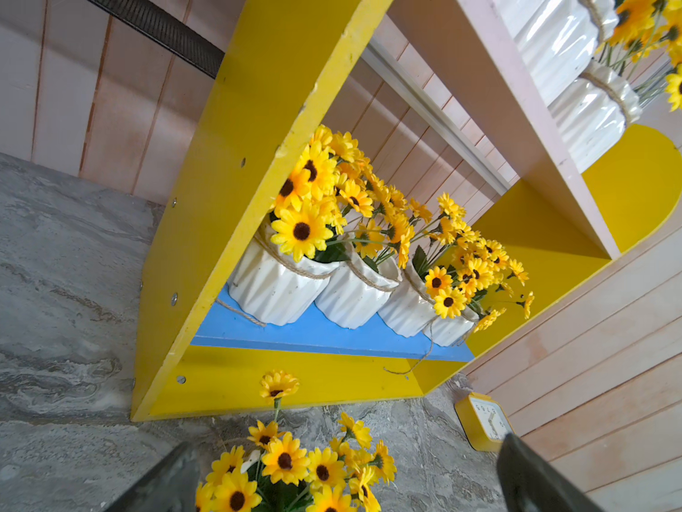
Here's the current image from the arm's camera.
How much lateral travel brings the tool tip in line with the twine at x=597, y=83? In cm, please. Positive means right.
+24.1

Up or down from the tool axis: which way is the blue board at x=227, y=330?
down

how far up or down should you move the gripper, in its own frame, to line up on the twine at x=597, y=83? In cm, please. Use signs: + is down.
-11.2

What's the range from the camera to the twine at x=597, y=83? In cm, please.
29.3

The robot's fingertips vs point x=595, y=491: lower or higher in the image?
higher

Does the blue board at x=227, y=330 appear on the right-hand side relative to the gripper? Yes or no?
no

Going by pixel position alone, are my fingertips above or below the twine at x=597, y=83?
below

